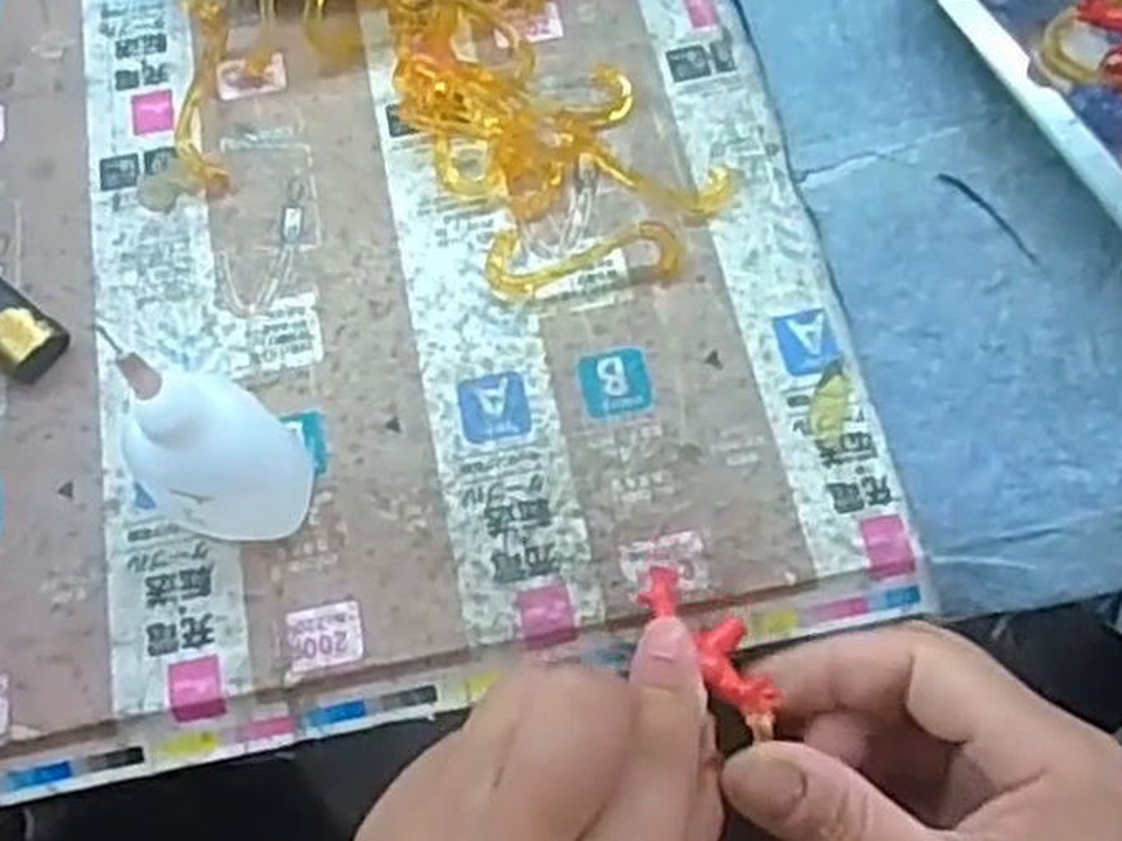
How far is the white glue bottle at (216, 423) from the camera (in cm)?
28.7
